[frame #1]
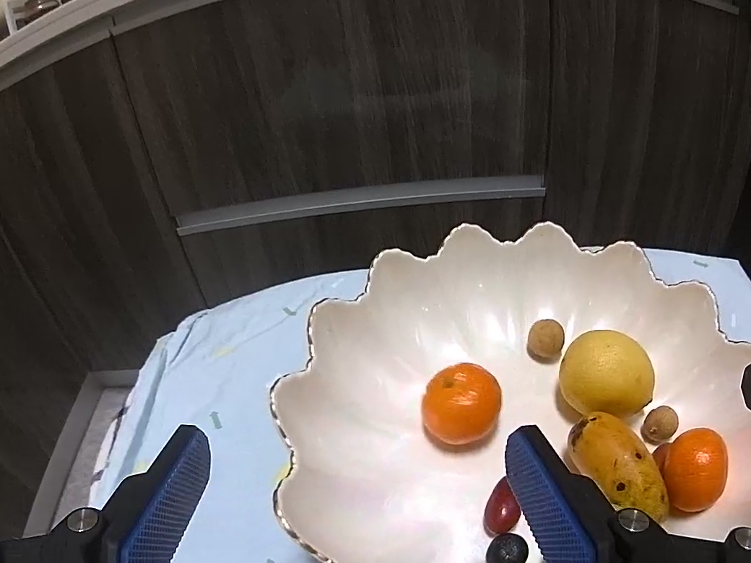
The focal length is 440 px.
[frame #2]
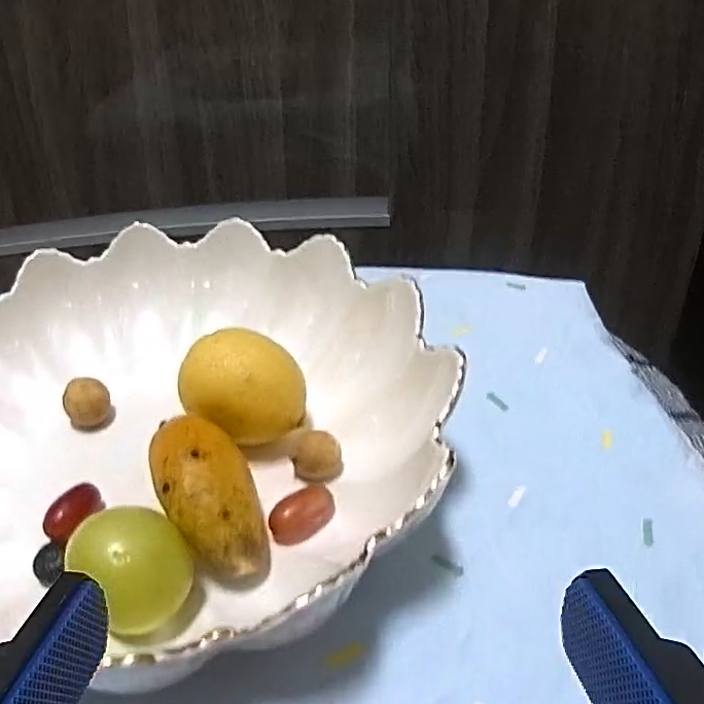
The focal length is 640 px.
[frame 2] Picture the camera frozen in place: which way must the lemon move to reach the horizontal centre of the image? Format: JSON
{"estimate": "right"}
